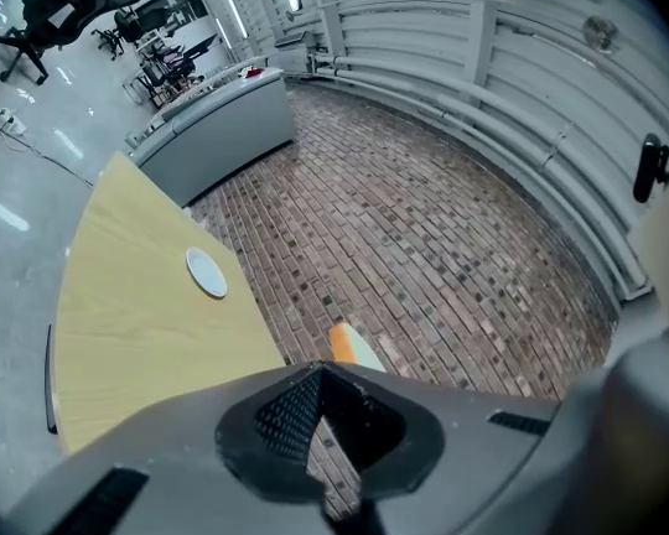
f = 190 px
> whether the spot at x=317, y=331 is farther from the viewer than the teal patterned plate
I can't spot any teal patterned plate.
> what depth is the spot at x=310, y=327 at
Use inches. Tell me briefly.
Maybe 32.6 inches.
